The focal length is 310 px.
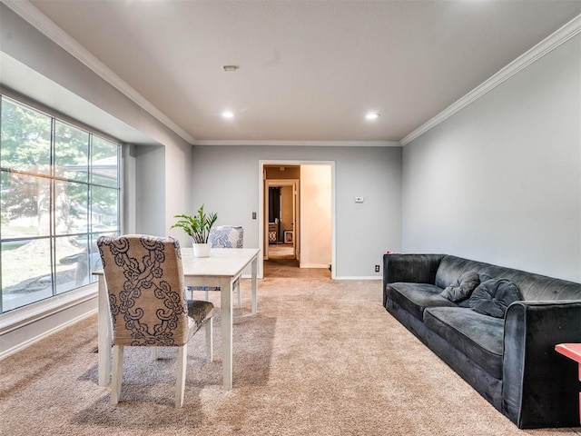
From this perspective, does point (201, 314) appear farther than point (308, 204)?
No

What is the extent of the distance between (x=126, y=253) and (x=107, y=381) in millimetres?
981

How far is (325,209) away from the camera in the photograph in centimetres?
692

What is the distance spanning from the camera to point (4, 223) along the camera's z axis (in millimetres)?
2482

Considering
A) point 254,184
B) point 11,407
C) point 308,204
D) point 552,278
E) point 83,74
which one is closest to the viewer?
point 11,407

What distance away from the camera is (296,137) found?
17.3 ft

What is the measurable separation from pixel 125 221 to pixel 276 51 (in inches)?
123

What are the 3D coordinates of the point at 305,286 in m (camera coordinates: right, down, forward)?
(0.24, 1.08, 4.91)

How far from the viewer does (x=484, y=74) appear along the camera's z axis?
2881 millimetres

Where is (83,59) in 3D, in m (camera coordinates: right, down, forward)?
(-1.69, -1.29, 2.54)

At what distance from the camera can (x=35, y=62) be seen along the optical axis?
211cm

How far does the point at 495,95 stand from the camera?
2.99 metres

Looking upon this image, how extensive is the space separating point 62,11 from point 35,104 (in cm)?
106

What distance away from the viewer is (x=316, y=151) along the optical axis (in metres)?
5.53

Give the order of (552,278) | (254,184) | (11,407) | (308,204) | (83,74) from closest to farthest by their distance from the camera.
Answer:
(11,407), (552,278), (83,74), (254,184), (308,204)

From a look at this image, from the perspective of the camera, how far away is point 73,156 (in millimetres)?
3309

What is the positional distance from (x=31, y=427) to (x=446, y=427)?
2.14 meters

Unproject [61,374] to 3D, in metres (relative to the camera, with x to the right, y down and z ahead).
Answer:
(-1.57, 1.07, 2.12)

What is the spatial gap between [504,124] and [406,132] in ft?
6.91

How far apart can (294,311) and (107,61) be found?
3063 millimetres

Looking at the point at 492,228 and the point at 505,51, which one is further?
the point at 492,228

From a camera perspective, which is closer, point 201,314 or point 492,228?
point 201,314

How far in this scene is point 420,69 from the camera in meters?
2.80
